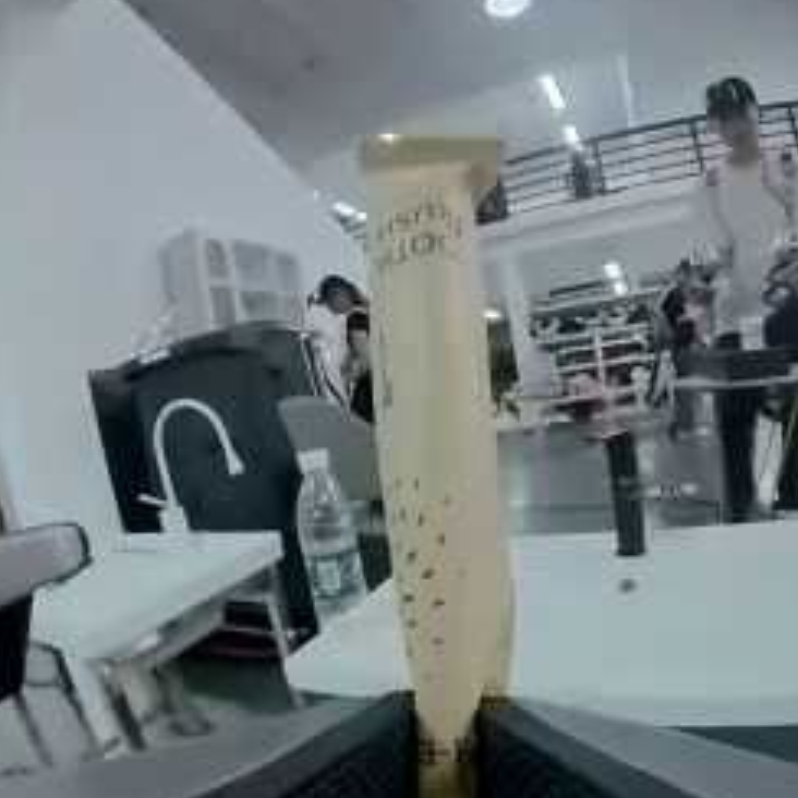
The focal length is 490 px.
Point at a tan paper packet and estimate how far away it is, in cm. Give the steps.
Location: (433, 492)
Edge pixels: (388, 510), (503, 508)
Apparent size = sqrt((503 - 388)^2 + (510 - 508)^2) = 115 px
True size: about 2.5 cm
Depth = focal length * true size / apparent size = 490 * 2.5 / 115 = 10.7 cm
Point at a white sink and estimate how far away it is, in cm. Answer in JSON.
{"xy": [776, 613], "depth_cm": 41.3}
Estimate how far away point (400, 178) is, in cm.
10.4
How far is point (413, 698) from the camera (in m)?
0.101
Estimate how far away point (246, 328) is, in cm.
131.2
